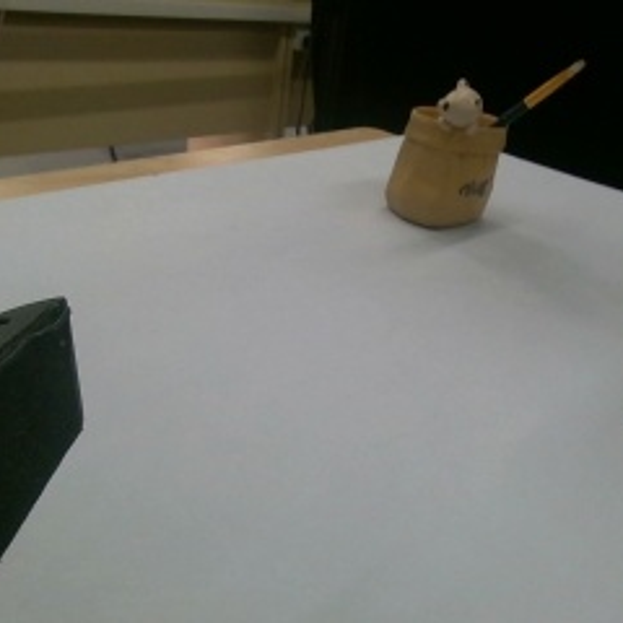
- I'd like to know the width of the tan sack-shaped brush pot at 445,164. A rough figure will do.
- 0.07 m
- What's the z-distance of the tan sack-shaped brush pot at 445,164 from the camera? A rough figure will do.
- 0.41 m
